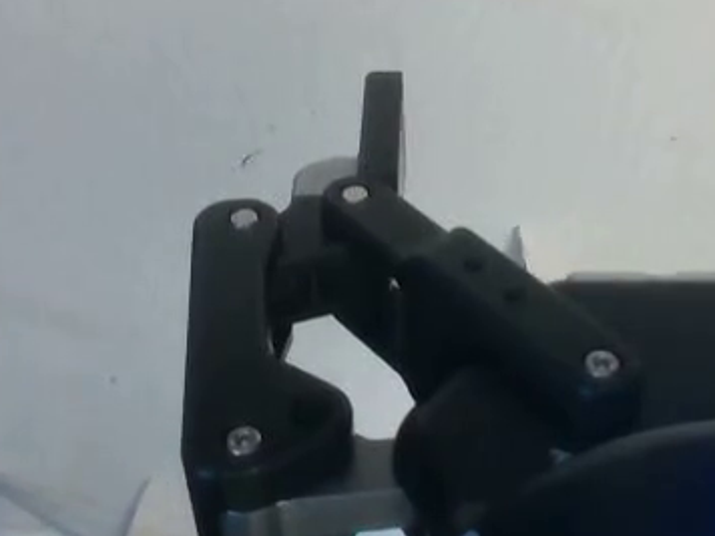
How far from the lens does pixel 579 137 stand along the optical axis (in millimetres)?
644

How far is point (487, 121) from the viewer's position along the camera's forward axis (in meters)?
0.640

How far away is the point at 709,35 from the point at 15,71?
348 mm

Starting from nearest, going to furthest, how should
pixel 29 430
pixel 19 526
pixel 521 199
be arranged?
pixel 521 199, pixel 29 430, pixel 19 526

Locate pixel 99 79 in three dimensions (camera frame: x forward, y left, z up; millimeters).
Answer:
(637, 131, 96)

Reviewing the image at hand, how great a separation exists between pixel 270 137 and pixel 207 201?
6.1 centimetres

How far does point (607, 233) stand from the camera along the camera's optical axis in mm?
692

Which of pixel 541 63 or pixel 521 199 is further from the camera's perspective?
pixel 521 199

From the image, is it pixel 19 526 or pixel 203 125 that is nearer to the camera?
pixel 203 125

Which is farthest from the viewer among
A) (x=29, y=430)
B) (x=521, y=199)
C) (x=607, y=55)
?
(x=29, y=430)

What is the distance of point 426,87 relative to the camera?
0.627 meters

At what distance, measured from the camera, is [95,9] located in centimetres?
60.6

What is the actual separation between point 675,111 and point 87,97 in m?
0.305

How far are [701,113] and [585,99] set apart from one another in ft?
0.204

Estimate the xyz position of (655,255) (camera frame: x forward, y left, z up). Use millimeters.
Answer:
(703, -174, 7)

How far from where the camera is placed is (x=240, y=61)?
62.2cm

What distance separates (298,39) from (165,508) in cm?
43.5

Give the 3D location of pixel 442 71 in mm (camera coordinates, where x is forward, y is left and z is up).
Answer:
(619, -43, 100)

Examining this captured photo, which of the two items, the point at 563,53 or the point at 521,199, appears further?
the point at 521,199

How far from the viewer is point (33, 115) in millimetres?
656

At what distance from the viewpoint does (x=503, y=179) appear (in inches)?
26.31

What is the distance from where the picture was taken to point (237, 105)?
643mm

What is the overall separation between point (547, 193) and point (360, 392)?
210 mm
